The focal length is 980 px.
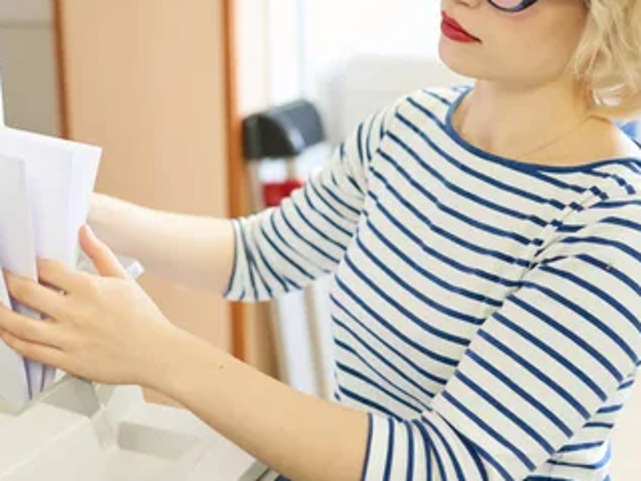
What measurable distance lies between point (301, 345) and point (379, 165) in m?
1.18

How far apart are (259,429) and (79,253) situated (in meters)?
0.23

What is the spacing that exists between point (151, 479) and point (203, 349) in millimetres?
151

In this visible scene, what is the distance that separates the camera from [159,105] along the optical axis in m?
2.03

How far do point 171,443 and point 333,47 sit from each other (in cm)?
158

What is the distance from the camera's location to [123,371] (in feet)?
2.55

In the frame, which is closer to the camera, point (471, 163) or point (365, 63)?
point (471, 163)

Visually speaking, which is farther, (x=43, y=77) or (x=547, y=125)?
(x=43, y=77)

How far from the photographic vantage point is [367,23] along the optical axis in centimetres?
245

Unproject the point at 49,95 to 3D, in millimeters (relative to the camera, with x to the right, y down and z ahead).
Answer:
(-680, -363, 2402)

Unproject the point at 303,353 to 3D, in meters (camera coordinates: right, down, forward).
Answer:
(-0.04, 0.25, 2.18)

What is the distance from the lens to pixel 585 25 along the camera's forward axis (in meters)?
0.87

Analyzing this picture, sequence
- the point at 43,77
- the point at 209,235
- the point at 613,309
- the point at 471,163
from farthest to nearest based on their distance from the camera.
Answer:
1. the point at 43,77
2. the point at 209,235
3. the point at 471,163
4. the point at 613,309

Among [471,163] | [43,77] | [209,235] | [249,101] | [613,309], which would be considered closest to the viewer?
[613,309]

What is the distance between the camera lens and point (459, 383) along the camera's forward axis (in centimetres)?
81

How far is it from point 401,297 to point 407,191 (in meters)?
0.11

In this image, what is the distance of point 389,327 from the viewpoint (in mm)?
952

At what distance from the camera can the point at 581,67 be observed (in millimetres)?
889

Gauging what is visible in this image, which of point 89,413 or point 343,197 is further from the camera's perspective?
point 343,197

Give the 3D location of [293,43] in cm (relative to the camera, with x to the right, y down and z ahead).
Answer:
(-6, -44, 216)

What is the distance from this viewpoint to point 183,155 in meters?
2.05

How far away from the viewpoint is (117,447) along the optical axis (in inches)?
36.3

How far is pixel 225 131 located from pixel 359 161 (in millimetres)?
952
